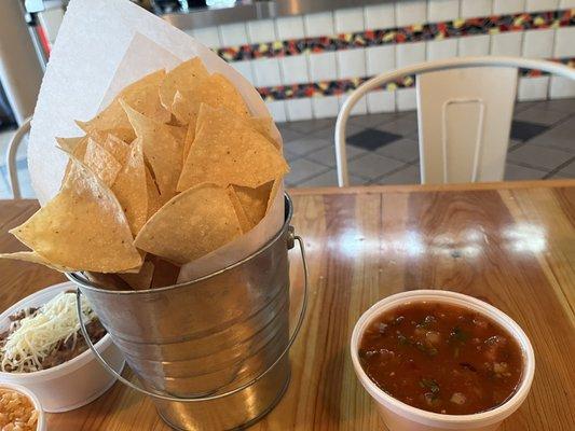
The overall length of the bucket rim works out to 5 in.
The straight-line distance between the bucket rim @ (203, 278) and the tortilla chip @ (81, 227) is 3 in.
